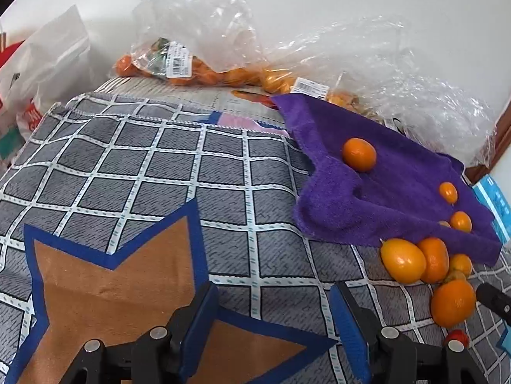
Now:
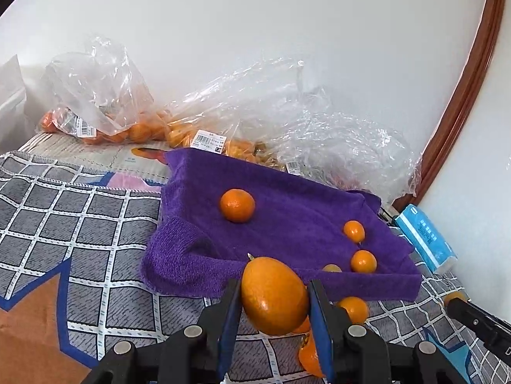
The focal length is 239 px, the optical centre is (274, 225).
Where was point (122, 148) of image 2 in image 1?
[219, 90]
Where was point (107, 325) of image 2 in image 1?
[262, 275]
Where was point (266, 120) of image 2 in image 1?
[363, 74]
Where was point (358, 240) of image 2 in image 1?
[452, 202]
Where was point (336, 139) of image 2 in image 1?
[430, 102]
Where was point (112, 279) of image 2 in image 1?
[257, 221]
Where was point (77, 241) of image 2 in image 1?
[199, 180]
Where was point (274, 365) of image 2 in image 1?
[411, 311]
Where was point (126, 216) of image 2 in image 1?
[251, 156]
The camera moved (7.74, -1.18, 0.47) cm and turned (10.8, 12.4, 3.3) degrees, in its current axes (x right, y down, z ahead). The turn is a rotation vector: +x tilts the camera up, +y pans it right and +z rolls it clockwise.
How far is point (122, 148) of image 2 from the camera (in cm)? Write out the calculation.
Same point in image 1: (219, 90)
Lens distortion: too large to triangulate
Depth ≈ 29.1 cm
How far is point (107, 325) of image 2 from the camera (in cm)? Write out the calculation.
Same point in image 1: (262, 275)
Lens distortion: too large to triangulate
Depth ≈ 11.9 cm
